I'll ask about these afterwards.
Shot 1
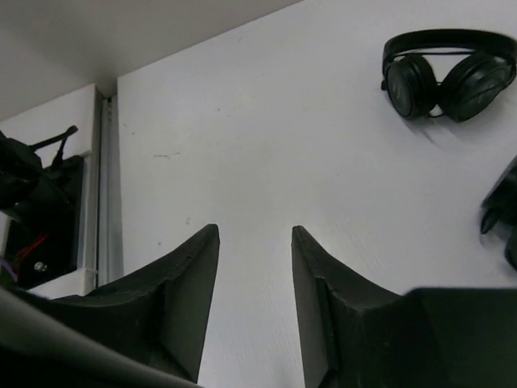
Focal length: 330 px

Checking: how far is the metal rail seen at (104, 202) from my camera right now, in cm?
~44.0 cm
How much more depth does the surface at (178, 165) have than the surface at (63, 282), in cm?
~7.2 cm
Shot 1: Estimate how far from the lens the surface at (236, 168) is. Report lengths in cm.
~41.0 cm
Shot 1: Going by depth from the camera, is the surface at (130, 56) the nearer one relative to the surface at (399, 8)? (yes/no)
no
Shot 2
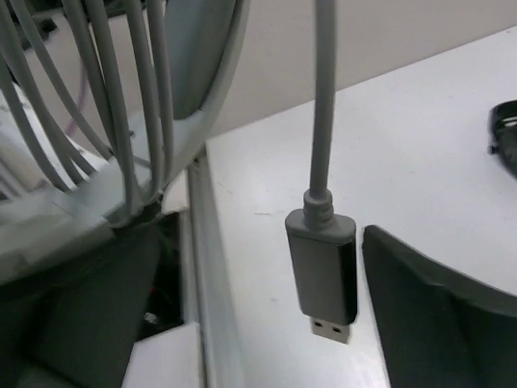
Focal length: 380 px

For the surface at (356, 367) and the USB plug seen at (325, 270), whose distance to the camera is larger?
the surface at (356, 367)
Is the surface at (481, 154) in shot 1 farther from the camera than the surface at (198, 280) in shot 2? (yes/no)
no
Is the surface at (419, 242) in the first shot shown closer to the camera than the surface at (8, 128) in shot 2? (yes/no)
yes
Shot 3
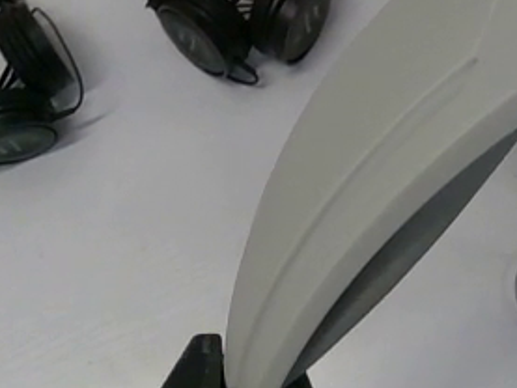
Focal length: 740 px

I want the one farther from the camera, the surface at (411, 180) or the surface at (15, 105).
the surface at (15, 105)
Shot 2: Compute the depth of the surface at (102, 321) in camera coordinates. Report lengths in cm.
~10.5 cm
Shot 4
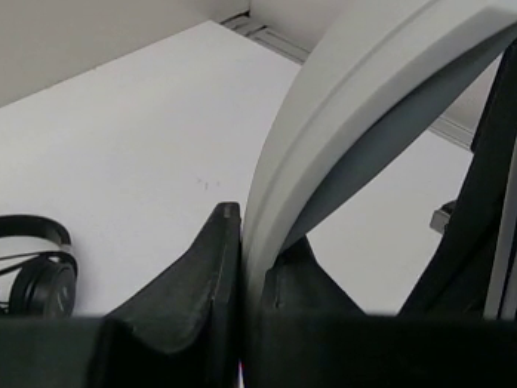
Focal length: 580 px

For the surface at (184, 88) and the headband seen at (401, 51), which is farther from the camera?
the surface at (184, 88)
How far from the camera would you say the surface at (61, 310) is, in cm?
~51.3 cm
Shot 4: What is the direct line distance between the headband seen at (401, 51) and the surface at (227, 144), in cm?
~65.6 cm
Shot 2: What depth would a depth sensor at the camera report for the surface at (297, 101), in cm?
~72.7 cm
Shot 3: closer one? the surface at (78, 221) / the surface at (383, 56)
the surface at (383, 56)
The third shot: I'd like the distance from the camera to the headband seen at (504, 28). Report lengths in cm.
~8.7 cm
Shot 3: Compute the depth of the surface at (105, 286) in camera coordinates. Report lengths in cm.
~53.6 cm
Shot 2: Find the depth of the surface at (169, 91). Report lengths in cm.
~12.2 cm
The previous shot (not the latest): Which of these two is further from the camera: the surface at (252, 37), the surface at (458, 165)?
the surface at (252, 37)
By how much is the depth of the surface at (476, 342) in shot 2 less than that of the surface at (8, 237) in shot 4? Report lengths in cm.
54.0 cm
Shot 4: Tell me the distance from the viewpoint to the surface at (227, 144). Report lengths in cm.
~73.8 cm
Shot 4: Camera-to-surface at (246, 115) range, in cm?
~78.9 cm
